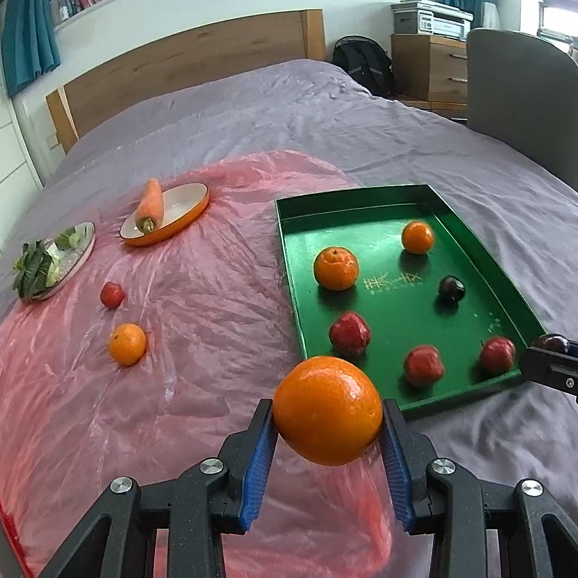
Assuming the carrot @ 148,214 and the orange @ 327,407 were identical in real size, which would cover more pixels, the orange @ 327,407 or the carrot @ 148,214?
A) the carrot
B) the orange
B
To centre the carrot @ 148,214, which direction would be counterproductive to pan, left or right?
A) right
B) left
A
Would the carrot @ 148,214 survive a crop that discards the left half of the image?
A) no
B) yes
A
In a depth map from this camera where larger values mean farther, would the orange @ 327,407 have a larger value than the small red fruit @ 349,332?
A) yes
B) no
B
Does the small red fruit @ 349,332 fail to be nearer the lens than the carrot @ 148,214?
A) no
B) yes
A
